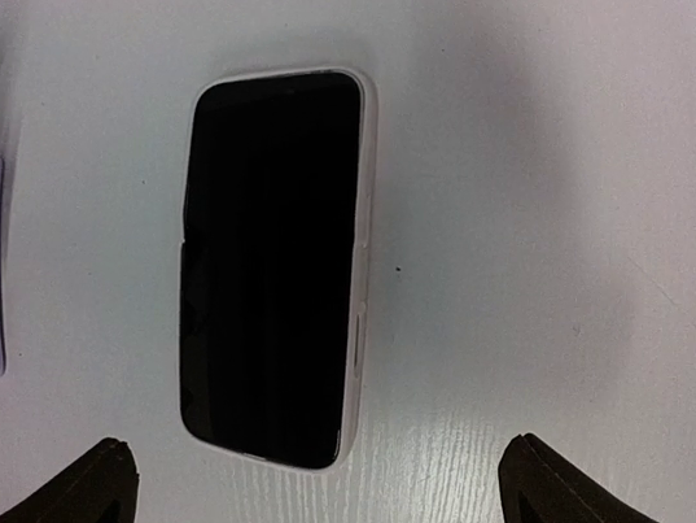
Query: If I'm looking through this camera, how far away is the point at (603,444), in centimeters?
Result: 13.7 centimeters
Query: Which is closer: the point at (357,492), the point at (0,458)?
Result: the point at (357,492)
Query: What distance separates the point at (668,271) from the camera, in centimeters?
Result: 13.1 centimeters
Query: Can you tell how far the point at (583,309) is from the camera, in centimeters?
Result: 14.0 centimeters
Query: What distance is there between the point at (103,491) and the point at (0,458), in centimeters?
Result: 25.6 centimeters
